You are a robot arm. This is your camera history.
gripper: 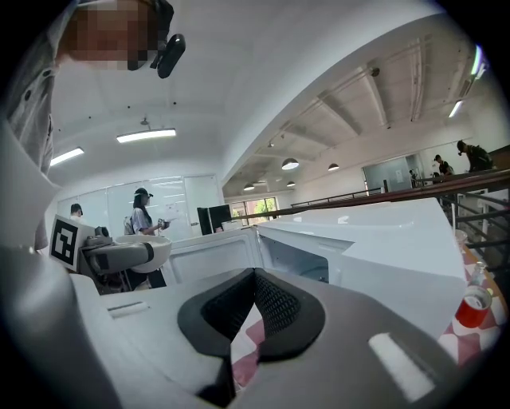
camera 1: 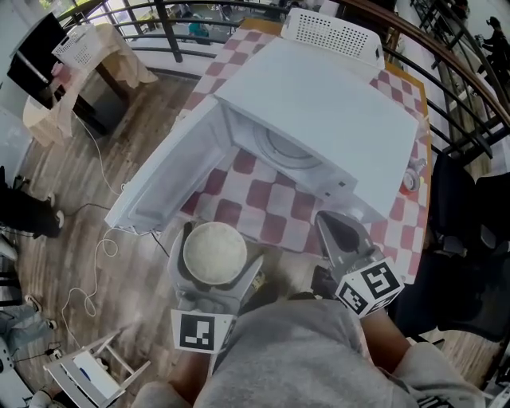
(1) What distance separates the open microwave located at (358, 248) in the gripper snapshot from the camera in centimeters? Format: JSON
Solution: {"value_cm": 9}
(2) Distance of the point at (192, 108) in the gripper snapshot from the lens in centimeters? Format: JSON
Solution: {"value_cm": 216}
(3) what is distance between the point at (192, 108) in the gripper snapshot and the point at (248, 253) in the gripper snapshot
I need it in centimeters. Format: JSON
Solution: {"value_cm": 333}
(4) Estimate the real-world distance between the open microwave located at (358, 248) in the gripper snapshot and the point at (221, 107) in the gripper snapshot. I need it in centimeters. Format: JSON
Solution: {"value_cm": 351}
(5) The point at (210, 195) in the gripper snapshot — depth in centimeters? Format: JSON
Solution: {"value_cm": 333}
